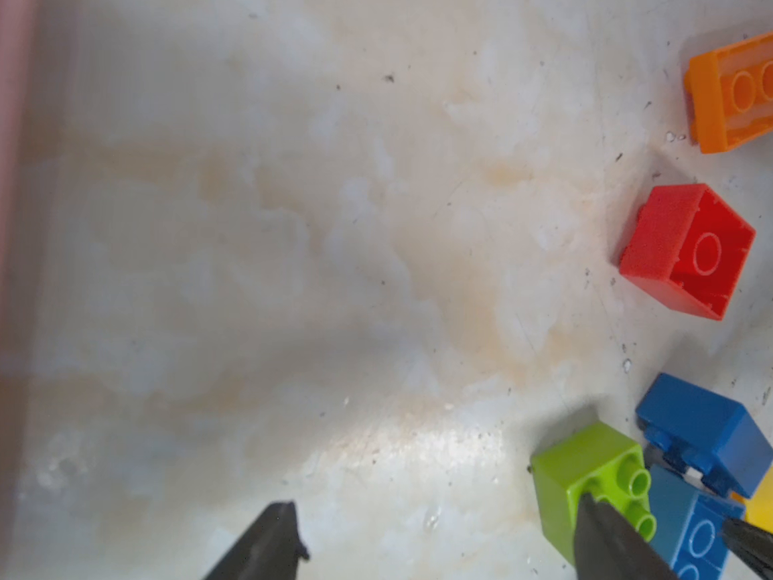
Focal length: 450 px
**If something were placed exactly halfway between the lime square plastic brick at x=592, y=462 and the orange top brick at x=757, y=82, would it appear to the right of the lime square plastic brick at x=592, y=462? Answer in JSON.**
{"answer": "yes"}

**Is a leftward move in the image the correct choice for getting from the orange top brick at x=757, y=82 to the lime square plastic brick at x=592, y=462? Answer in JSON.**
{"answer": "yes"}

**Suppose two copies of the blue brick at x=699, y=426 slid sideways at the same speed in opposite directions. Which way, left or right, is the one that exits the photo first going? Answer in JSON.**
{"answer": "right"}

